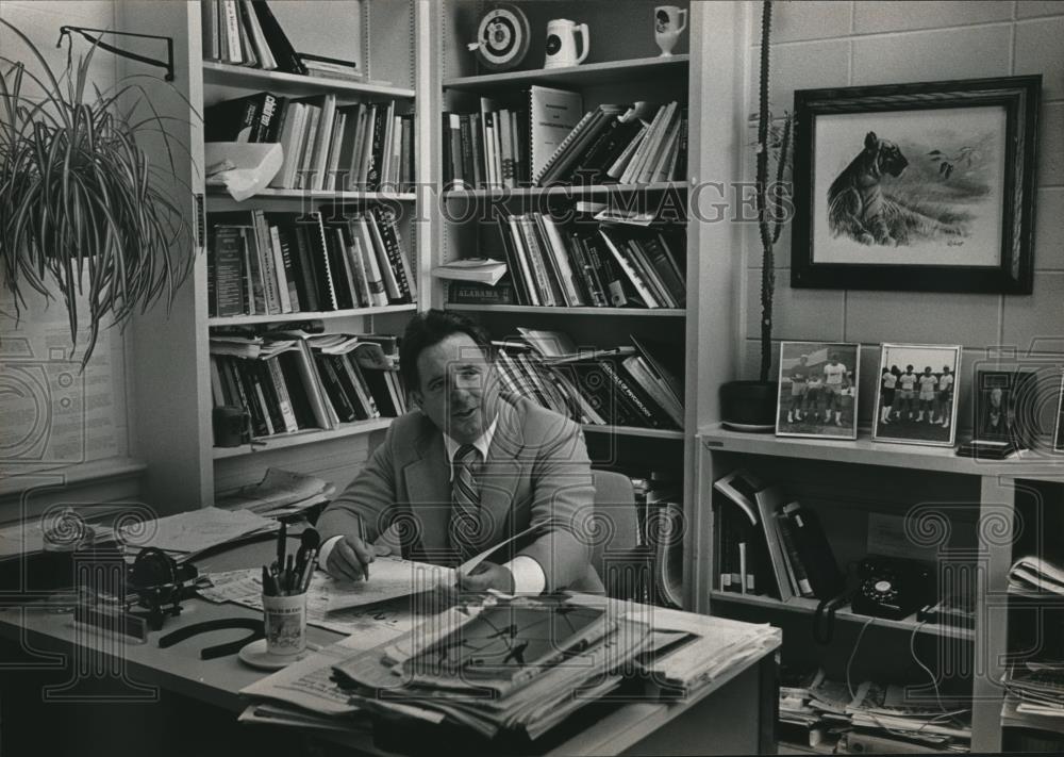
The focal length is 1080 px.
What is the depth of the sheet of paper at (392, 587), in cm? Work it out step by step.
Endpoints: (329, 597), (455, 571)
Physical size ~ 24.3 cm
Apparent size = sqrt((455 - 329)**2 + (597 - 571)**2) = 129 px
Depth = focal length * physical size / apparent size = 1080 * 24.3 / 129 = 203.4 cm
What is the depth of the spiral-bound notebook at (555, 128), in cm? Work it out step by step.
Endpoints: (534, 85), (534, 184)
Physical size ~ 32.3 cm
Apparent size = 184 - 85 = 99 px
Depth = focal length * physical size / apparent size = 1080 * 32.3 / 99 = 352.4 cm
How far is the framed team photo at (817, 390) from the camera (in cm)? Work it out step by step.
Endpoints: (818, 341), (818, 439)
Physical size ~ 27.5 cm
Apparent size = 439 - 341 = 98 px
Depth = focal length * physical size / apparent size = 1080 * 27.5 / 98 = 303.1 cm
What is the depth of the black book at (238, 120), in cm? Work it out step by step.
Endpoints: (204, 117), (280, 117)
Physical size ~ 21.9 cm
Apparent size = 280 - 204 = 76 px
Depth = focal length * physical size / apparent size = 1080 * 21.9 / 76 = 311.2 cm
